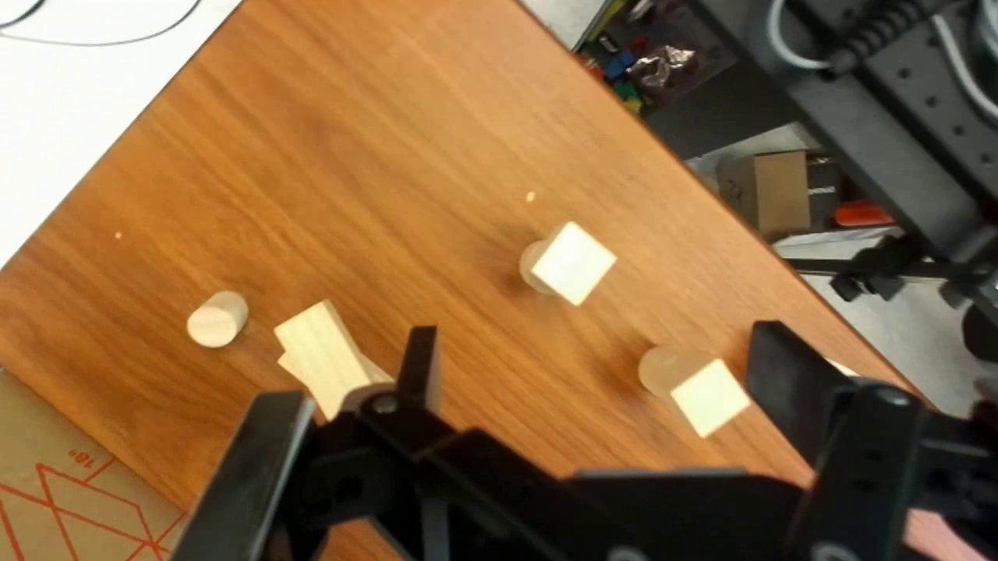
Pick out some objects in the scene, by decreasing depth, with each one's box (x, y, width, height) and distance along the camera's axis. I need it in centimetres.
- cardboard box: [717, 150, 177, 96]; 102.3 cm
- white paper sheet: [0, 0, 241, 266]; 31.3 cm
- wooden cylinder: [639, 346, 75, 52]; 30.9 cm
- wooden cylinder: [519, 240, 38, 55]; 30.4 cm
- cardboard box: [0, 370, 184, 191]; 30.3 cm
- wooden cylinder: [187, 291, 62, 57]; 29.8 cm

